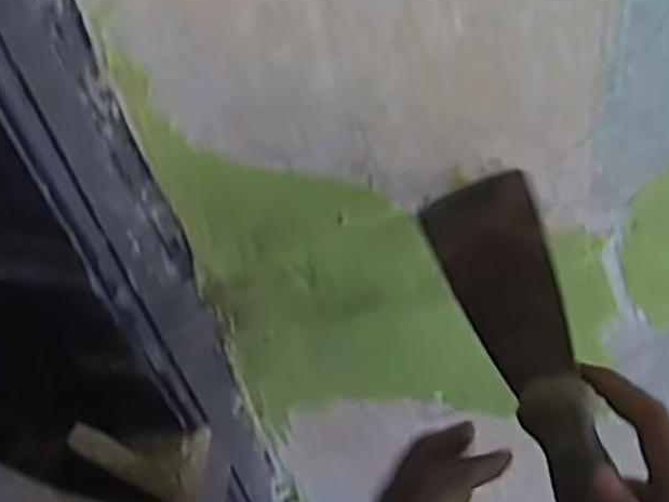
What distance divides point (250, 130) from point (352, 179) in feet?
0.148

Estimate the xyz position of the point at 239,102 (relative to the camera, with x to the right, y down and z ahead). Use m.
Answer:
(-0.034, -0.054, 0.323)

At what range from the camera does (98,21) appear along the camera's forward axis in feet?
0.982

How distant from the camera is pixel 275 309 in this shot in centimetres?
41.9

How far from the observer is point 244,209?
366 millimetres

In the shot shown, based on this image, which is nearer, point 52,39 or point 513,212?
point 52,39

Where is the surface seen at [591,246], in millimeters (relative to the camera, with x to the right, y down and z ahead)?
(112, -2, 366)

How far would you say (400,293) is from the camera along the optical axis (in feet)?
1.334

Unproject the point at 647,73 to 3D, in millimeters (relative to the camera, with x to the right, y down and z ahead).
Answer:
(110, -62, 295)

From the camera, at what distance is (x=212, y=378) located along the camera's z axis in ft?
1.447

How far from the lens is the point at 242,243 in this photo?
38.2cm

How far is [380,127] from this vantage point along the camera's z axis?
1.065 feet

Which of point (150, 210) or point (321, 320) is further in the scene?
point (321, 320)

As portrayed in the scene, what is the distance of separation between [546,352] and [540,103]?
101 mm

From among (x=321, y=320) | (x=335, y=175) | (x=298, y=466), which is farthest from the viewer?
(x=298, y=466)

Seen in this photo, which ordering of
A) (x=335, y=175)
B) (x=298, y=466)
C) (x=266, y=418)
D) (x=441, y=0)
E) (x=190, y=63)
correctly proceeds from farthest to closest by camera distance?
(x=298, y=466) → (x=266, y=418) → (x=335, y=175) → (x=190, y=63) → (x=441, y=0)

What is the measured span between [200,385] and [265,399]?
6.9 centimetres

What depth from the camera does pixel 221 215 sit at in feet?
1.210

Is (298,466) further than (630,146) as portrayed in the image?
Yes

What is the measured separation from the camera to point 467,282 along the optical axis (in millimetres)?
350

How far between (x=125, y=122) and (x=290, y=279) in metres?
0.108

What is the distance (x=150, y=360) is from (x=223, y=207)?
0.244 ft

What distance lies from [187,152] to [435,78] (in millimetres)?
102
